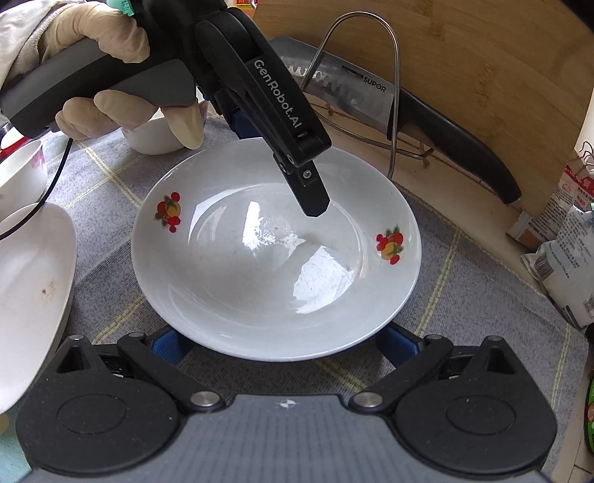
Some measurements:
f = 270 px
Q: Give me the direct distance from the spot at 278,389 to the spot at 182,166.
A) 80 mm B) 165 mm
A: B
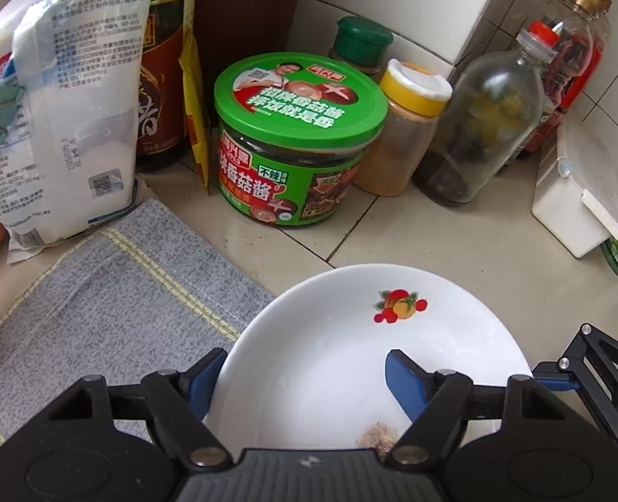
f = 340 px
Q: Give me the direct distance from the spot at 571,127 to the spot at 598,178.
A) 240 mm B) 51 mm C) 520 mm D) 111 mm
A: D
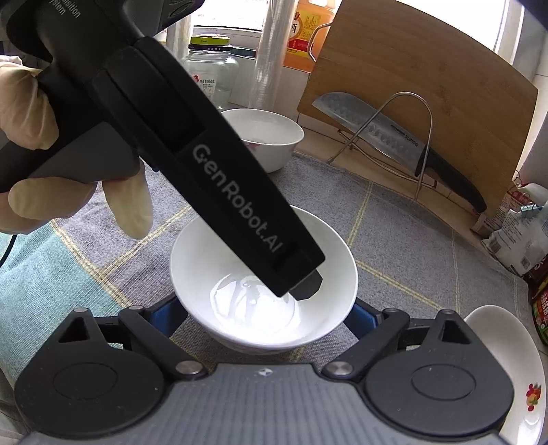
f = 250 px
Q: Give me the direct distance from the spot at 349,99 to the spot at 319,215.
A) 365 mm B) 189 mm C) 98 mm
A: B
